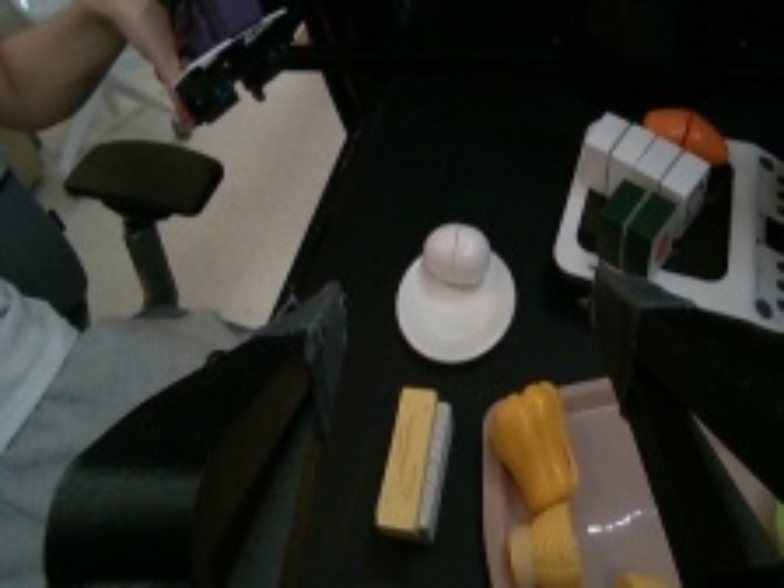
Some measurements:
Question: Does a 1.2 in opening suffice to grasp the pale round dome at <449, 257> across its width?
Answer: Nope

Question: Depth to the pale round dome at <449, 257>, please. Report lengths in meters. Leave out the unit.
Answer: 0.447

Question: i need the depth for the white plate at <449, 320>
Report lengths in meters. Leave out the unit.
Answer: 0.442

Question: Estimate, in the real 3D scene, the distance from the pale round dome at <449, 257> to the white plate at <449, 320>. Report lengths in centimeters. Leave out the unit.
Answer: 3.8

